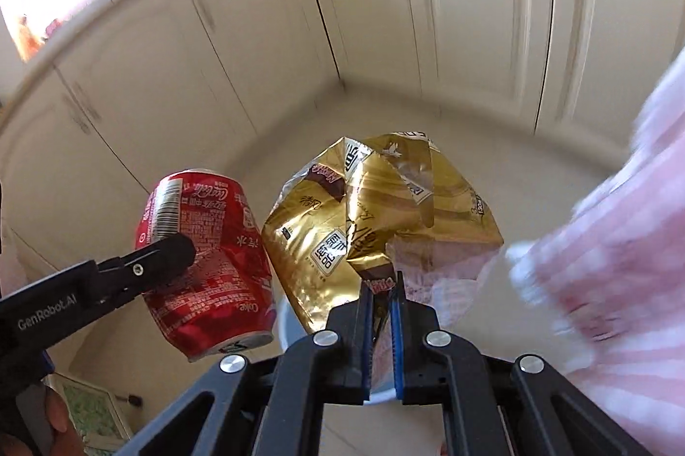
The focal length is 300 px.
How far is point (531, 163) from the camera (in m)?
0.859
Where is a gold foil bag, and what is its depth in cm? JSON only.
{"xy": [375, 207], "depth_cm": 13.6}
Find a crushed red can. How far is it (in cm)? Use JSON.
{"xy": [202, 203], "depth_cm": 14.3}
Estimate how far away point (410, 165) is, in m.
0.150
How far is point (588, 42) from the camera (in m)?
0.503
